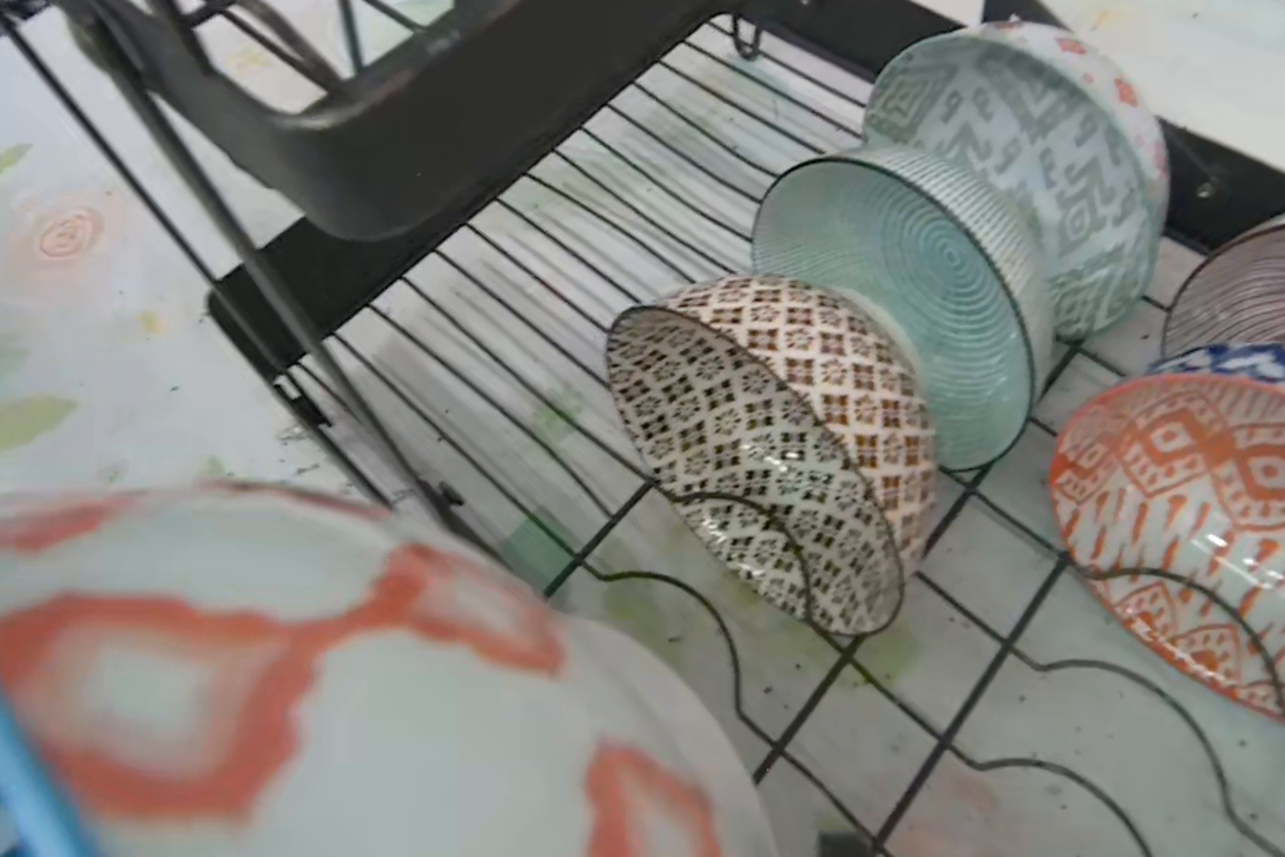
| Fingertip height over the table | 21.1 centimeters |
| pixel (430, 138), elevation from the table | 24.3 centimeters |
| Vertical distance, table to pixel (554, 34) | 24.4 centimeters |
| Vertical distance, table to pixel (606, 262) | 0.0 centimeters |
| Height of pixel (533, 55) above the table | 24.4 centimeters |
